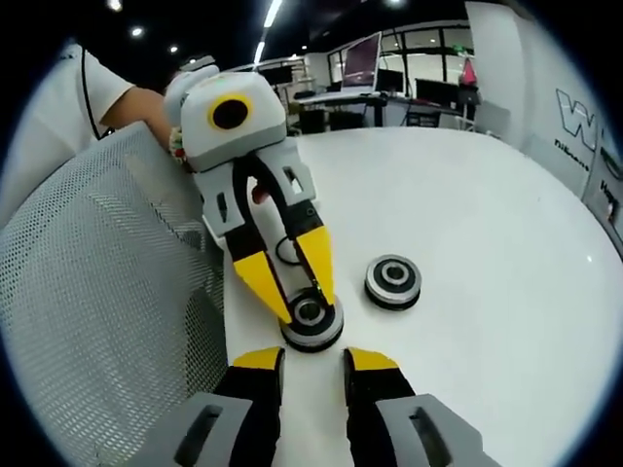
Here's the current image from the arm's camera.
depth from camera for the point at column 341, row 307
Report lengths in m. No need to be exact. Digits only.

0.13

depth from camera for the wheel at column 312, row 322
Report lengths in m. No need to be exact. Digits only.

0.12

depth from camera for the point at column 443, row 356
Report lengths in m. No need to be exact. Digits only.

0.10

depth from camera for the point at column 468, row 226
Report lengths in m. No need to be exact. Digits only.

0.19

